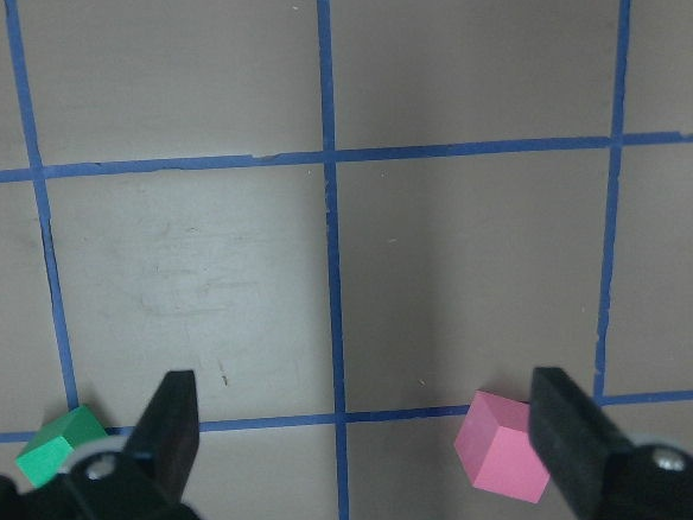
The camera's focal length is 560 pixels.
Operator: Relative to the pink cube at pixel (498, 458), is steering to the right a move away from or toward it?
Robot: Toward
Operator: To drag the pink cube at pixel (498, 458) toward the centre of the photo, which way should it be pulled, right or left?
Robot: Left
Operator: In a horizontally flipped, selfie-style version of this photo, is the green cube at pixel (40, 460) on the left or right?
Robot: Right
Operator: If this image were displayed normally, would the green cube at pixel (40, 460) show up on the left or right half?
Robot: Left
